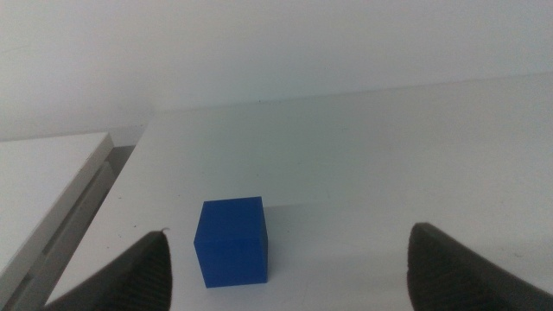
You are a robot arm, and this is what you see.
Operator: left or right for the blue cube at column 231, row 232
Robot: left
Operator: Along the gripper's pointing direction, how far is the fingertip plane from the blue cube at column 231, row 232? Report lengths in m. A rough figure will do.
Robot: 0.15m
